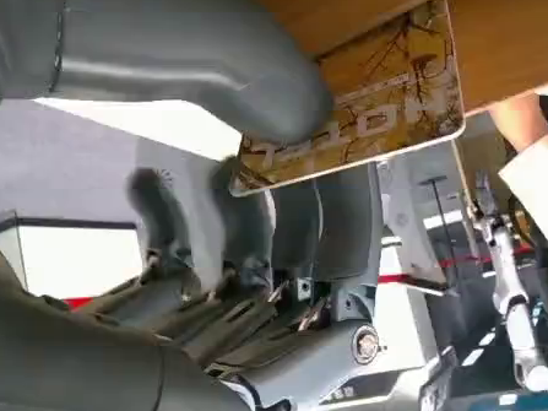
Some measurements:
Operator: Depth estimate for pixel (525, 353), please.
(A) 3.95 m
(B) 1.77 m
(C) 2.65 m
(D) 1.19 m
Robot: B
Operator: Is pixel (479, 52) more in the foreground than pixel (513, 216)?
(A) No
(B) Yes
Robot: B
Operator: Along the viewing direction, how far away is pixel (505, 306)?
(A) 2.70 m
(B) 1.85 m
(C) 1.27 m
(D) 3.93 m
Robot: B
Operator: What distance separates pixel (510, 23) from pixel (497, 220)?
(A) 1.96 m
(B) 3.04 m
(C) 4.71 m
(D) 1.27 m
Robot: A
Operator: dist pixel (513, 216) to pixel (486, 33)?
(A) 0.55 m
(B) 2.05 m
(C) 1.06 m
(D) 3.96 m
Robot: B
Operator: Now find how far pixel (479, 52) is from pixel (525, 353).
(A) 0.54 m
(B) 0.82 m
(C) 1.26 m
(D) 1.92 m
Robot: D
